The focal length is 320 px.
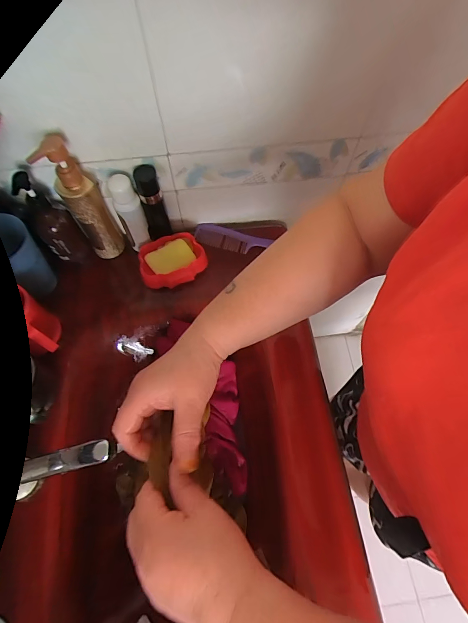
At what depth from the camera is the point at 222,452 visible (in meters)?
0.536

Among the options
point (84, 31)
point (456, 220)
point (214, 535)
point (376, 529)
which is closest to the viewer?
point (456, 220)

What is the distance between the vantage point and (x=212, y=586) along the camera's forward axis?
216 millimetres

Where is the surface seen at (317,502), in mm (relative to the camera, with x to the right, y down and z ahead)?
(164, 375, 630)

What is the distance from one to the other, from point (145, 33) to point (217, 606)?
1.799 ft

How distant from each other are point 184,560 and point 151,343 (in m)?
0.377

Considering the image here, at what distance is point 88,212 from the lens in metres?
0.496

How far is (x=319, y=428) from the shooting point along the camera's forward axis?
0.699 metres

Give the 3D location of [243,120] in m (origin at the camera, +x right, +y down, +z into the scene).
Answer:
(0.013, -0.269, 0.450)

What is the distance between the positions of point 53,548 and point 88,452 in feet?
0.582

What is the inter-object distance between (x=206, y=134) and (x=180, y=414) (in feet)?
1.274

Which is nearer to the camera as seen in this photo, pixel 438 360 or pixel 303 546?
pixel 438 360

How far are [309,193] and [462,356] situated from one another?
467mm

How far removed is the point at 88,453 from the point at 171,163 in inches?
16.52

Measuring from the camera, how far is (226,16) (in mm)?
329

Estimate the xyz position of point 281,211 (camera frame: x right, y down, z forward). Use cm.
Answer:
(9.2, -19.4, 62.2)

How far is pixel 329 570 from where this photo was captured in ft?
1.806

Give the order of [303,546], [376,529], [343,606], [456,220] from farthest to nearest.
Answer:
[376,529]
[303,546]
[343,606]
[456,220]

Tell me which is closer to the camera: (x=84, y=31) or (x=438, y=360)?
(x=438, y=360)

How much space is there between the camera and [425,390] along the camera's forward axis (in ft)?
0.697

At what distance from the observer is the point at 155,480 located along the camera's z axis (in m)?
0.281

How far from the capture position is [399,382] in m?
0.231

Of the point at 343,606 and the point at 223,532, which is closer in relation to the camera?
the point at 223,532
